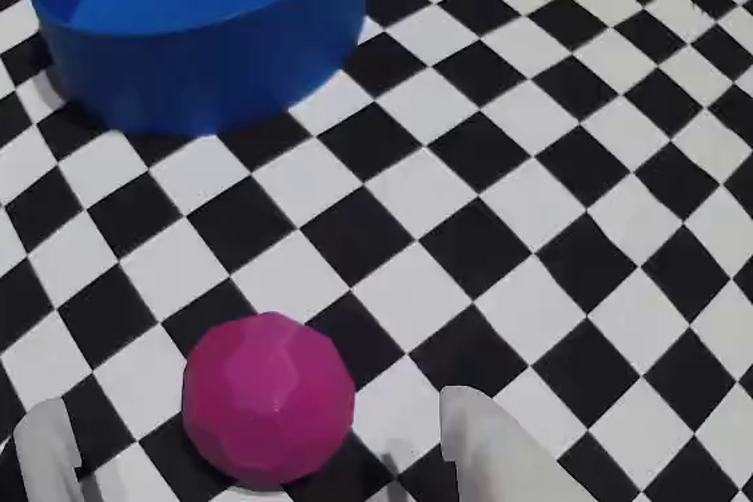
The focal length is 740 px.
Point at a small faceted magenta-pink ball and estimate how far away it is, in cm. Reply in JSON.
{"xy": [267, 382], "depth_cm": 12.6}
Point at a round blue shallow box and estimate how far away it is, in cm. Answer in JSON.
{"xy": [179, 51], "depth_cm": 15.7}
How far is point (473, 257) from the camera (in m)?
0.174
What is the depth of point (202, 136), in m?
0.187
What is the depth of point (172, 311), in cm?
16.4
